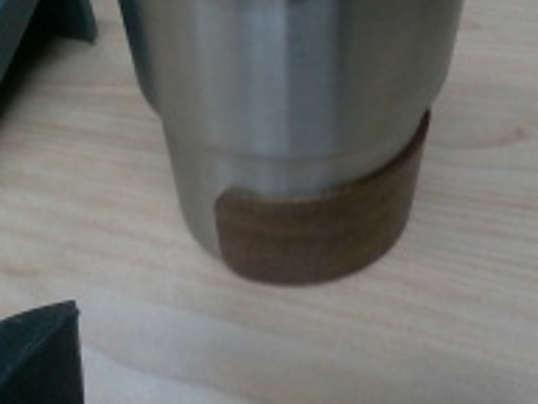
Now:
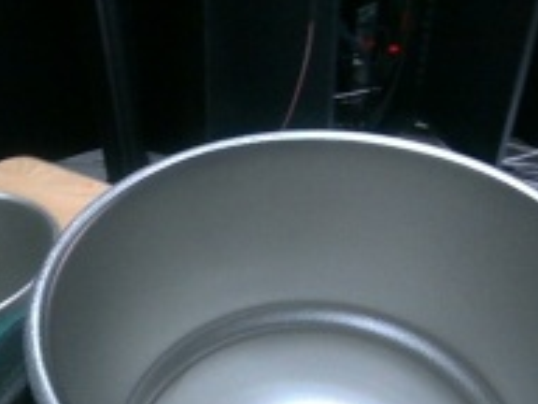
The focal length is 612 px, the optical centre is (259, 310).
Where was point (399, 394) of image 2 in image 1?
out of view
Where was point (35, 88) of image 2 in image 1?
out of view
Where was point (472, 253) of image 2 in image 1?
out of view
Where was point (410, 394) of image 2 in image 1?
out of view
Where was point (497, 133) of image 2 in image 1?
out of view
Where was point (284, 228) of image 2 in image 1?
out of view
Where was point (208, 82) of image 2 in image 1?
out of view
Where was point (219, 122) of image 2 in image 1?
out of view
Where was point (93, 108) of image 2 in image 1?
out of view
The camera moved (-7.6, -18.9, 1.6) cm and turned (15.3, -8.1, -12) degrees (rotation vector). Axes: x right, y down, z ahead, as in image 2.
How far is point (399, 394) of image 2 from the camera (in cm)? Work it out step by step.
Match in image 1: out of view, so can't triangulate
Depth by eye ≈ 12.6 cm
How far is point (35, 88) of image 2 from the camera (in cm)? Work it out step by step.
Match in image 1: out of view, so can't triangulate
Depth by eye ≈ 141.8 cm
